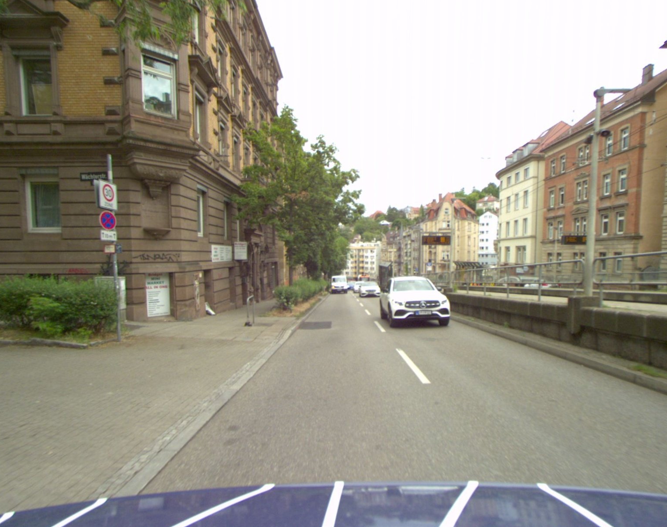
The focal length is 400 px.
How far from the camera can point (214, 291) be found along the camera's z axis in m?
16.2

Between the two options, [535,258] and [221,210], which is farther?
[535,258]

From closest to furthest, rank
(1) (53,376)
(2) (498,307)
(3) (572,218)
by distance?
(1) (53,376)
(2) (498,307)
(3) (572,218)

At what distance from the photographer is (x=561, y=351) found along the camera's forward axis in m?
7.72

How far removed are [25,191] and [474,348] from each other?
14.0 metres

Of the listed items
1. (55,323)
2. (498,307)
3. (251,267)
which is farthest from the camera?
(251,267)

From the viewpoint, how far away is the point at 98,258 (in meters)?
12.3

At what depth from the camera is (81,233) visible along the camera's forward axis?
40.4ft

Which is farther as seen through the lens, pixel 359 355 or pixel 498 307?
pixel 498 307

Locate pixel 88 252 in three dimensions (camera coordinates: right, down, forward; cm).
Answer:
(-751, -31, 1232)

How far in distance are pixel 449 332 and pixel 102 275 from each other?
10.7 metres

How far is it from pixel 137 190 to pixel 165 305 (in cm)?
378

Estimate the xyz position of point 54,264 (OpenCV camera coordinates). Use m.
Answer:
(-8.59, 0.05, 12.35)

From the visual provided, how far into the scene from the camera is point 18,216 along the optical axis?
40.7ft

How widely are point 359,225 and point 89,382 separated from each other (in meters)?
14.4

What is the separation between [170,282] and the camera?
13351mm

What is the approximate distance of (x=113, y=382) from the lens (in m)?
6.28

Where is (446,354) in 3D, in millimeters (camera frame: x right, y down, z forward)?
(2449, 1981, 8455)

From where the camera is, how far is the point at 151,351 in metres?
8.72

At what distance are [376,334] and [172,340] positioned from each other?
5733 mm

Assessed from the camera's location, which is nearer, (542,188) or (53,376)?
(53,376)

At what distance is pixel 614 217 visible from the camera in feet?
111

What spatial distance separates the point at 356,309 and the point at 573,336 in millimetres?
14686
